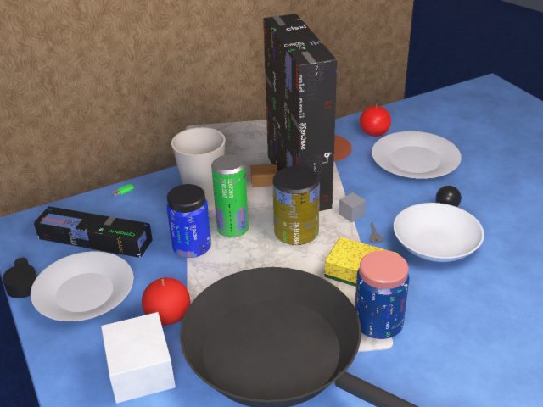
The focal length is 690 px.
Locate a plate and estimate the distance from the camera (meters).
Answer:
(81,286), 1.057 meters

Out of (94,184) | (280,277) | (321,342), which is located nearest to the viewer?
(321,342)

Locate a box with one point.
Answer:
(137, 357)

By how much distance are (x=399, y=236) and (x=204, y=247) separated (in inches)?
12.13

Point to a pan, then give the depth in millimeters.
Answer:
(276, 339), 957 millimeters

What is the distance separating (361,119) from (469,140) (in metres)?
0.22

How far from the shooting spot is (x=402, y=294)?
2.993 feet

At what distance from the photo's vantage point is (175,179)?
128.9cm

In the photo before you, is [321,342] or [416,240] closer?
[321,342]

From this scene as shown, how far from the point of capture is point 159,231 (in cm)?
116.5

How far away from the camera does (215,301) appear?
98.9 centimetres

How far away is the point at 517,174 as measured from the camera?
50.14 inches

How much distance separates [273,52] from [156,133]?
58.2 cm

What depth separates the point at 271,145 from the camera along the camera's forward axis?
4.218ft

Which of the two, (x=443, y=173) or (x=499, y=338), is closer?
(x=499, y=338)

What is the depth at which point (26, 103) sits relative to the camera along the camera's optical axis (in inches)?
57.60

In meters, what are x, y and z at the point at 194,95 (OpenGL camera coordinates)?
(-0.182, 0.257, -1.646)

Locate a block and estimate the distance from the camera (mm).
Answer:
[262, 175], 1244 mm

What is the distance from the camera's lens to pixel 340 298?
968 mm

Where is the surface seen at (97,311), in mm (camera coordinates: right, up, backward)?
(-250, -156, -999)

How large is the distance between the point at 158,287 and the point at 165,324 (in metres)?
0.05
